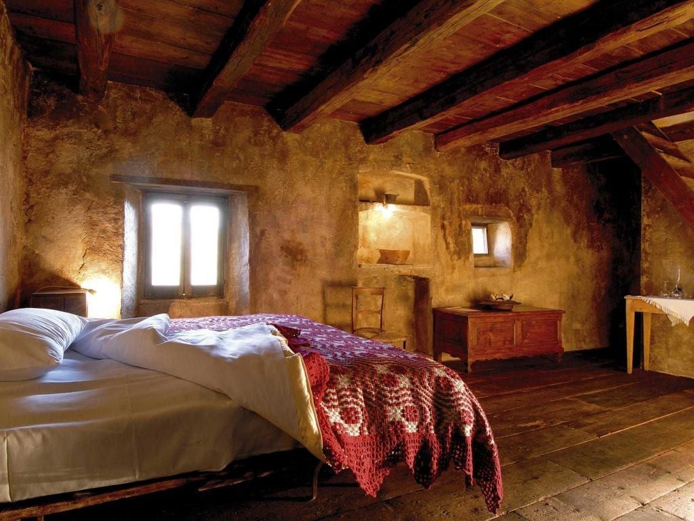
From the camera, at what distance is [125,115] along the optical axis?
388 cm

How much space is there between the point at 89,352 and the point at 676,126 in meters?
5.96

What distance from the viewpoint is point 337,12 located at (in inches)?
109

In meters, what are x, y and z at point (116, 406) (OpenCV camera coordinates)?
(-0.77, 0.48, 1.48)

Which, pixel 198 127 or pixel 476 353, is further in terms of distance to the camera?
pixel 476 353

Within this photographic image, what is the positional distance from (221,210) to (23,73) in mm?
1901

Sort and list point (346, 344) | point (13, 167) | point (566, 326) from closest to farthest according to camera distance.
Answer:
point (346, 344)
point (13, 167)
point (566, 326)

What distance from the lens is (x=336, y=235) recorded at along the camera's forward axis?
187 inches

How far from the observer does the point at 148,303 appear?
13.6 feet

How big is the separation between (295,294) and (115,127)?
2.22 m

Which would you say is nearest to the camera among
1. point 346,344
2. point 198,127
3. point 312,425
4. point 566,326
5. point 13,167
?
point 312,425

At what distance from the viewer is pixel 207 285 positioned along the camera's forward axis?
14.8 ft

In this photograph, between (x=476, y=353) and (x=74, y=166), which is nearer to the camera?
(x=74, y=166)

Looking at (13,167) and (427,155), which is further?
(427,155)

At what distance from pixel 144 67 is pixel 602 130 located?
4467 millimetres

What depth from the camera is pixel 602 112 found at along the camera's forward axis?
4.60 meters

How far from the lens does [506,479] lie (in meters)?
2.38

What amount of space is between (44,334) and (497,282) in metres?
5.11

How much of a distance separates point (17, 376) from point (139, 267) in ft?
8.85

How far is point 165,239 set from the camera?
4.36m

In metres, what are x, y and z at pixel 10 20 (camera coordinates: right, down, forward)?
(-2.17, -1.55, 2.87)

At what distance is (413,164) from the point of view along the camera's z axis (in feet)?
17.1

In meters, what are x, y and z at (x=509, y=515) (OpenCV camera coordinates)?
(0.74, 1.16, 2.03)
